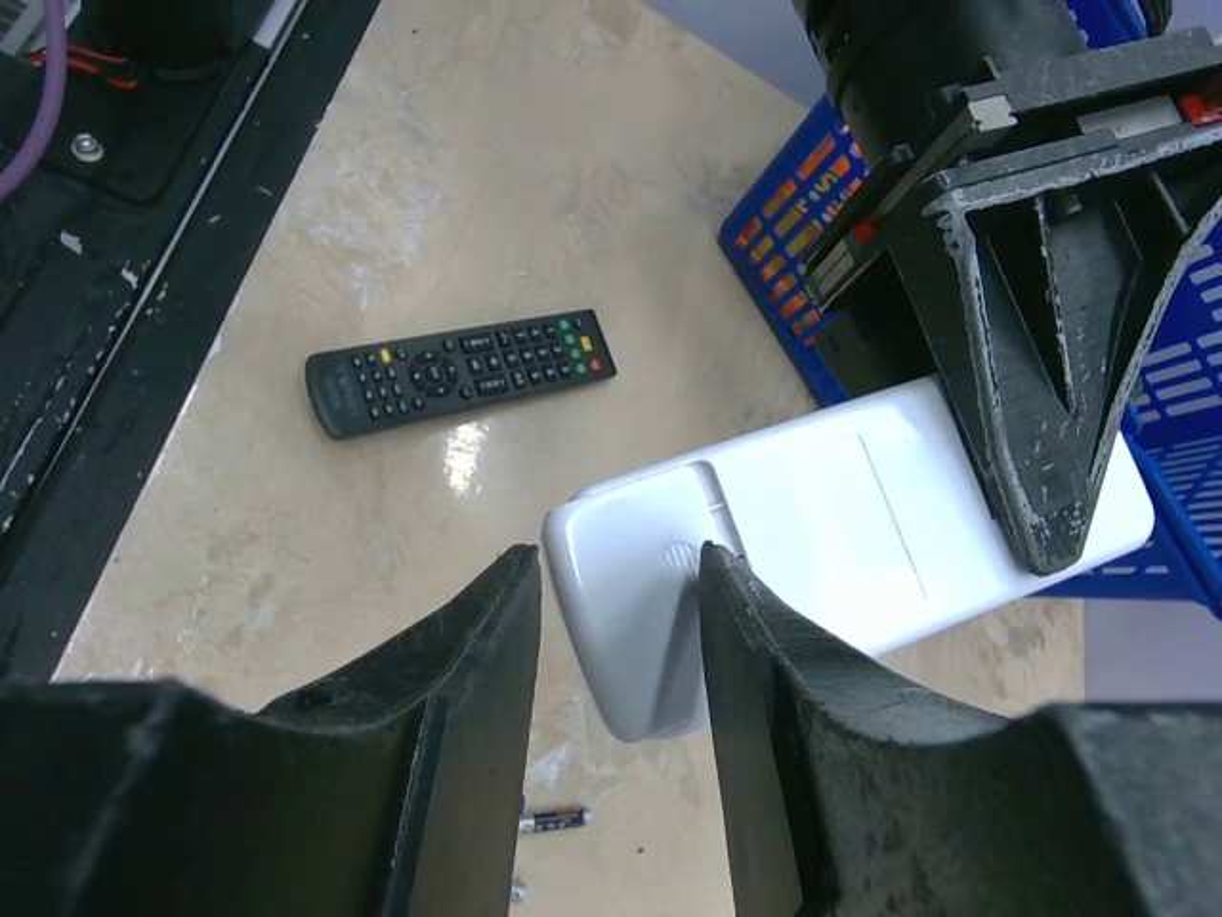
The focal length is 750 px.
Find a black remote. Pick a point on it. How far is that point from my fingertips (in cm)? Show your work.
Where the fingertips would meet: at (619, 560), depth: about 14.9 cm
Black remote: at (375, 386), depth: about 39.6 cm
Forward = object depth - fingertip depth = 39.6 - 14.9 = 24.7 cm
Right of the fingertips: about -13.1 cm
Down from the fingertips: about -6.2 cm
Straight-line distance = sqrt(forward^2 + right^2 + down^2) = sqrt(24.7^2 + (-13.1)^2 + (-6.2)^2) = 28.6 cm
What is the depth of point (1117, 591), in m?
0.44
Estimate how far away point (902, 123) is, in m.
0.19
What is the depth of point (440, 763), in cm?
6.7
